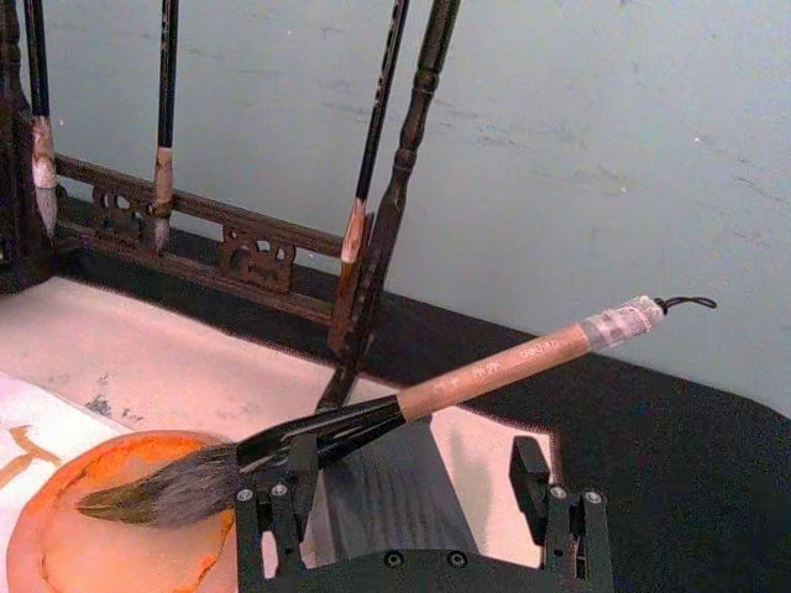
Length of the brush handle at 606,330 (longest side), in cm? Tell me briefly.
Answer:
Best guess, 11 centimetres.
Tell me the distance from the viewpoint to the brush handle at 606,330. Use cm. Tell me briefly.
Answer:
About 20 centimetres.
